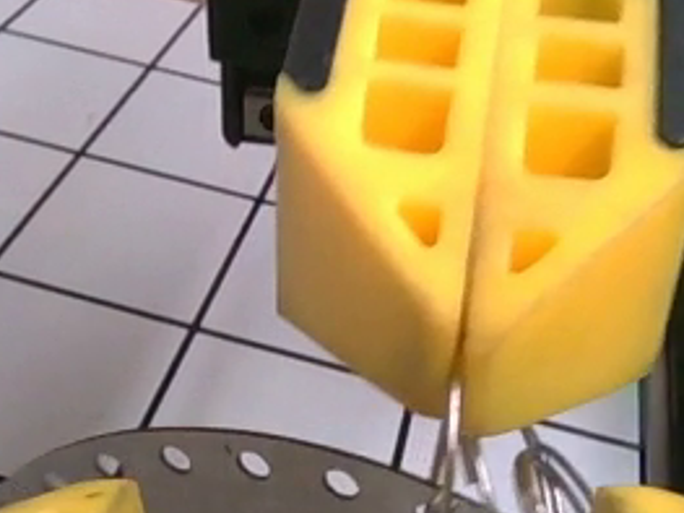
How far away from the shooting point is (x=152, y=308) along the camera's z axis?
1.529 feet

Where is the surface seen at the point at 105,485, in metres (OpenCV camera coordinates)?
(-0.020, 0.020, 0.091)

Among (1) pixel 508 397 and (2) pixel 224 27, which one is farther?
(2) pixel 224 27

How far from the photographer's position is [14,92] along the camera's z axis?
1.907 ft

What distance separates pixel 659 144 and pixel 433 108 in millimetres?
26

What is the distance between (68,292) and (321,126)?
37.0 centimetres

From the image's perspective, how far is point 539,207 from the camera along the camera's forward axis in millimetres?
112

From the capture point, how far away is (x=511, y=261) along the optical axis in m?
0.110

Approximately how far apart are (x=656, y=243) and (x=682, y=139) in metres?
0.012

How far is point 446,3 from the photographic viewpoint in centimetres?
13.6

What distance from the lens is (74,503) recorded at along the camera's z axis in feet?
0.286

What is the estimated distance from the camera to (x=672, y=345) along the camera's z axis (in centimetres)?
46.6

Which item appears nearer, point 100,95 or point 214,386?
point 214,386

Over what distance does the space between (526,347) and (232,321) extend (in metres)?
0.366

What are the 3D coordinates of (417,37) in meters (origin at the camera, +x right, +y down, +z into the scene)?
(0.009, -0.027, 0.126)

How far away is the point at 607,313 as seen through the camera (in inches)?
4.53
